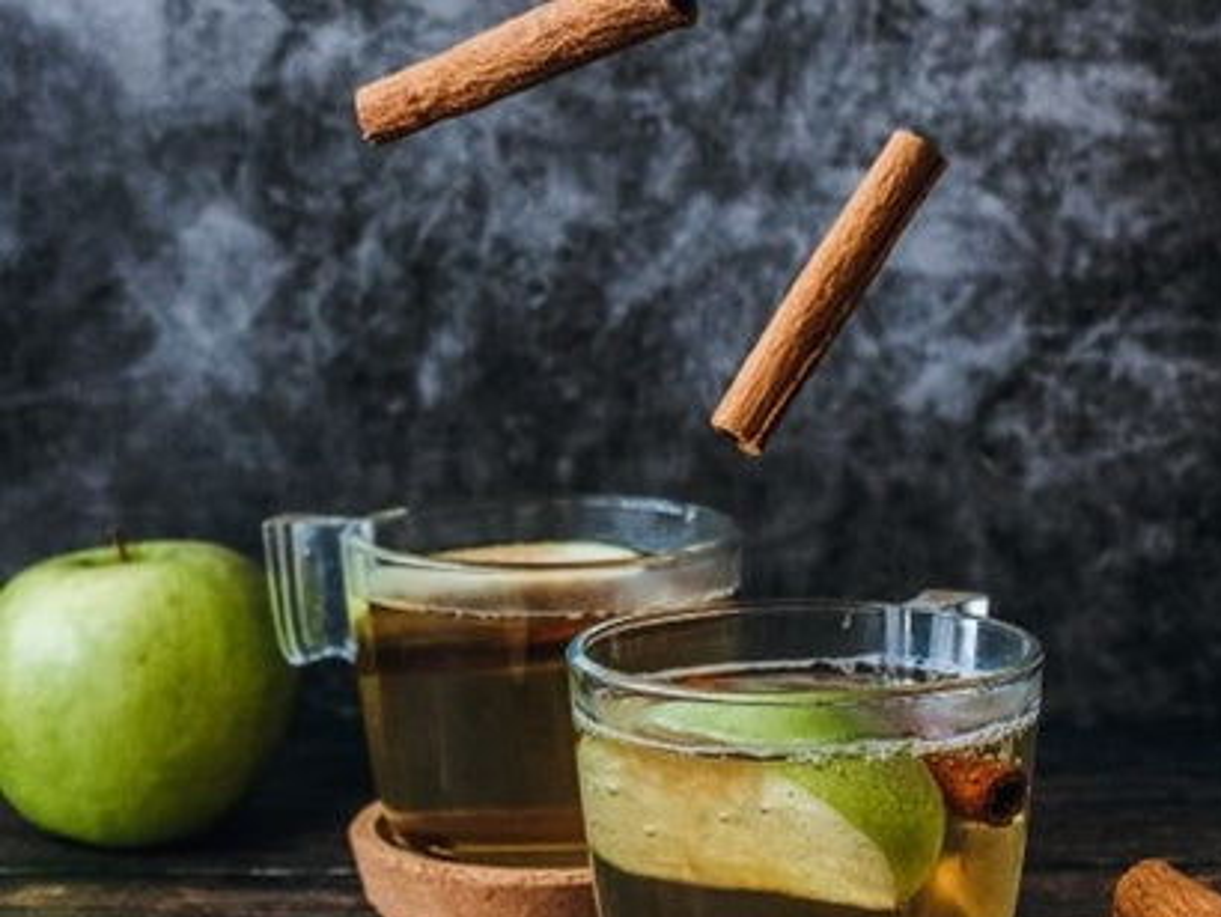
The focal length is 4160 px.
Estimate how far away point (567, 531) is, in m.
1.008
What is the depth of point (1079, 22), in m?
1.082
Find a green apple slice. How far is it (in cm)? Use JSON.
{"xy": [763, 811], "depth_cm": 81.1}
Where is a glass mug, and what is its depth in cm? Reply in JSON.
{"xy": [483, 647], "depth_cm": 93.9}
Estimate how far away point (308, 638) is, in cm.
101.9
